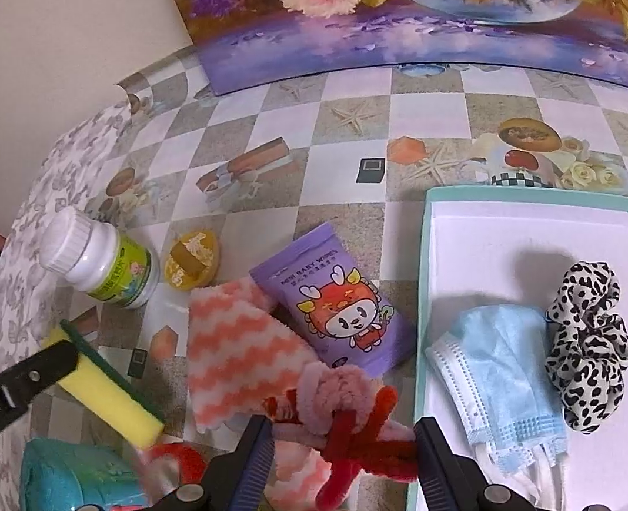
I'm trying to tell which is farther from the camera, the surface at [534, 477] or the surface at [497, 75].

The surface at [497, 75]

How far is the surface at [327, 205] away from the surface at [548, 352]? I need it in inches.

Approx. 7.1 inches

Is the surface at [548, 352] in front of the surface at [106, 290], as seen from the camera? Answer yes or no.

Yes

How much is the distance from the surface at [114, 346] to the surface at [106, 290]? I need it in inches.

Approx. 2.6 inches

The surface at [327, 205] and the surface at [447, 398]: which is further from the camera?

The surface at [327, 205]

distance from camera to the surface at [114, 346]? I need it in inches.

Approx. 11.2 inches

